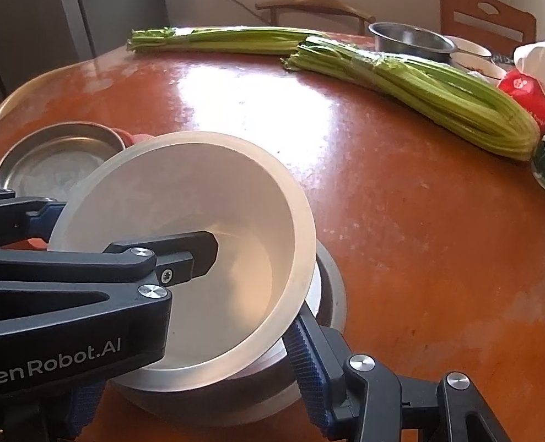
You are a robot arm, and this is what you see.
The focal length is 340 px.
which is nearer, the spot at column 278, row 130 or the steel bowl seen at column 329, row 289 steel bowl seen at column 329, row 289
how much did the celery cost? I can't tell the price of the celery from a photo.
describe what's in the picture A black gripper is holding a white bowl tilted over a shiny reddish-brown table, with bunches of celery and several metal and light-colored dishes around it.
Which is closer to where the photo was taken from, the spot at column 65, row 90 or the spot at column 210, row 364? spot at column 210, row 364
